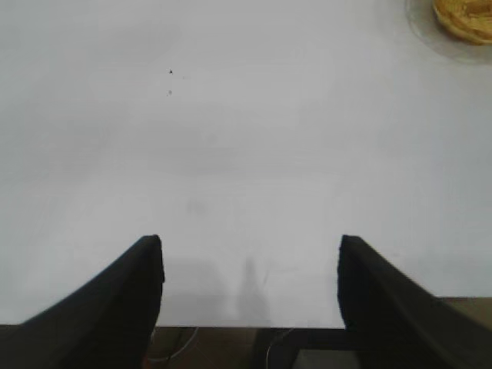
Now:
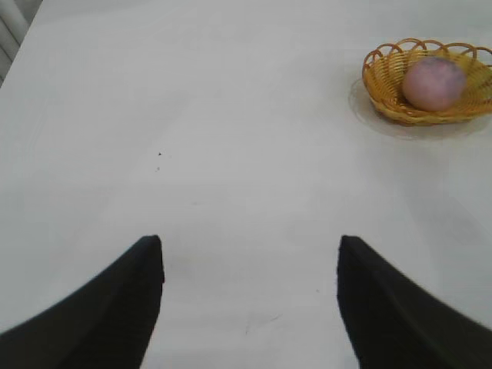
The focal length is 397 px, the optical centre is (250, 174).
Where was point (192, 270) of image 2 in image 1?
[208, 214]
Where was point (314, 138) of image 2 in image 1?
[356, 58]
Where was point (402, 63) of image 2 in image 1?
out of view
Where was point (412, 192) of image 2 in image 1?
[467, 133]
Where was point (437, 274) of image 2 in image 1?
[481, 232]
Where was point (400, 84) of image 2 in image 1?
out of view
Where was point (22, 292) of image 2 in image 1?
[26, 227]
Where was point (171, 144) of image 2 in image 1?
[186, 57]
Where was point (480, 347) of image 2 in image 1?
on the gripper
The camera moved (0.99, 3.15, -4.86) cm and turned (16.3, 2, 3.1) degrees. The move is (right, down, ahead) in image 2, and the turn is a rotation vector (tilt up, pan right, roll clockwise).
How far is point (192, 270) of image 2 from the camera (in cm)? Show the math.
Same point in image 1: (208, 214)
Lens distortion: small
With the camera's turn undone = (208, 214) rotated by (-16.3, -2, -3.1) degrees = (196, 338)
Parallax in y = 338 - 270 = 68 px
Pixels from centre = 338 - 174 = 164 px
Depth = (focal length * move down - pixels from centre * move ahead) / parallax = (397 * 3.15 - 164 * (-4.86)) / 68 = (1250.55 - (-797.04)) / 68 = 2047.59 / 68 = 30.1 cm
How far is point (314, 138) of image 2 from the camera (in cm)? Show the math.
Same point in image 1: (356, 58)
Lens distortion: small
With the camera's turn undone = (356, 58) rotated by (-16.3, -2, -3.1) degrees = (334, 170)
Parallax in y = 170 - 138 = 32 px
Pixels from centre = 170 - 174 = -4 px
Depth = (focal length * move down - pixels from centre * move ahead) / parallax = (397 * 3.15 - (-4) * (-4.86)) / 32 = (1250.55 - 19.44) / 32 = 1231.11 / 32 = 38.5 cm
